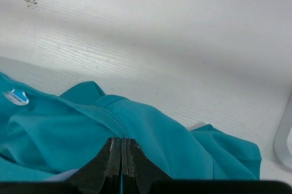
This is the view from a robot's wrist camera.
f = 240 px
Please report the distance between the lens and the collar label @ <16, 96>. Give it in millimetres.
About 234 mm
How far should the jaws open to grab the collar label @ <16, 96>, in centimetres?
About 1.5 cm
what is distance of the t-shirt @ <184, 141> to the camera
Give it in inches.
About 8.8 in
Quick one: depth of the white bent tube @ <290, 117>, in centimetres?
About 23.6 cm
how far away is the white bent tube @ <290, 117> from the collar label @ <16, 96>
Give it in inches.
About 10.9 in
